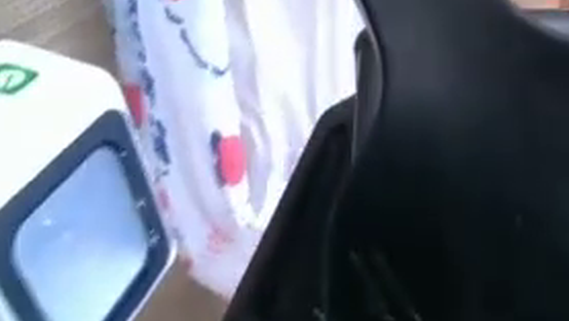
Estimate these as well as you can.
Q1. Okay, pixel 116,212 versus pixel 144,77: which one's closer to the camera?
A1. pixel 116,212

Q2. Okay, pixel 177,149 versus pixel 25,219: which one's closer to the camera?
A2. pixel 25,219

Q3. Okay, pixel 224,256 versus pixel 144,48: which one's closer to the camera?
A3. pixel 144,48

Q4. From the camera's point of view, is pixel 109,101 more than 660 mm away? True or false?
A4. false

